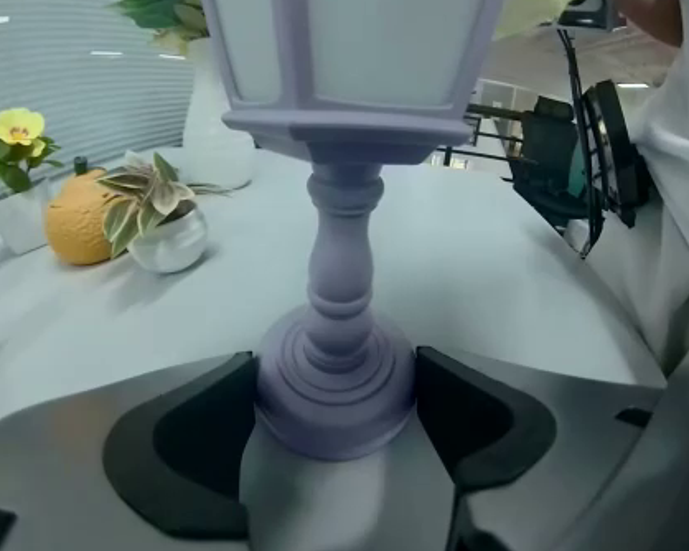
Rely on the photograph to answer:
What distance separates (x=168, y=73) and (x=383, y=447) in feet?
3.651

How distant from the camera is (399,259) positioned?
200mm

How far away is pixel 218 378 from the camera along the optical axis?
69mm

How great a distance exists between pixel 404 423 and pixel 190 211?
0.179 m

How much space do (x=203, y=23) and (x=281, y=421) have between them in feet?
1.239

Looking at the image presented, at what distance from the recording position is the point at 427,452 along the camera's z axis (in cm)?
9.1

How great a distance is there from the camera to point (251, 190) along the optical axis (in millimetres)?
315

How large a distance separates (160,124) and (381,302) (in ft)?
3.248

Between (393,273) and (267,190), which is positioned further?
(267,190)

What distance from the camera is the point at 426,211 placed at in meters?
0.281

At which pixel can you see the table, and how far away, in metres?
(503,282), 0.179 metres

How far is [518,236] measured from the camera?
0.242 meters

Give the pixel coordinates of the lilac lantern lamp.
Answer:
[338, 51]

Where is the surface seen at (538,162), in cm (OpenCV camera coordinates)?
(123.5, -66.0, 123.0)

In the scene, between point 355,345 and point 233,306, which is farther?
point 233,306

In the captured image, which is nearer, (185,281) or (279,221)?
(185,281)

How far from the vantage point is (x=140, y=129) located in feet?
1.914

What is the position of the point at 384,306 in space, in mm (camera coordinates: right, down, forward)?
(26, 20, 159)

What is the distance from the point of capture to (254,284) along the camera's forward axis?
0.551 feet
